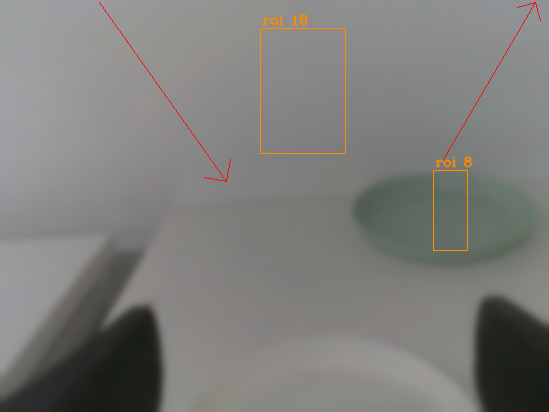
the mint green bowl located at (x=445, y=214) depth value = 56cm
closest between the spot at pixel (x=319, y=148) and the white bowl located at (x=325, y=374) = The white bowl located at (x=325, y=374)
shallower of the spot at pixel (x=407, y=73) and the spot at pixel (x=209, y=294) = The spot at pixel (x=209, y=294)
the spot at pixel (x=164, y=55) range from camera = 59cm
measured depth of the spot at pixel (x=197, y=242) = 58cm
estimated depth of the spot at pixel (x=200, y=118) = 62cm
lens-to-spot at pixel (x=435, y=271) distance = 47cm
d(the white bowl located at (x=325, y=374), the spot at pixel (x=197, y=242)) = 26cm
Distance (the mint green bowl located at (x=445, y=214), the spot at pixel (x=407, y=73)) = 16cm
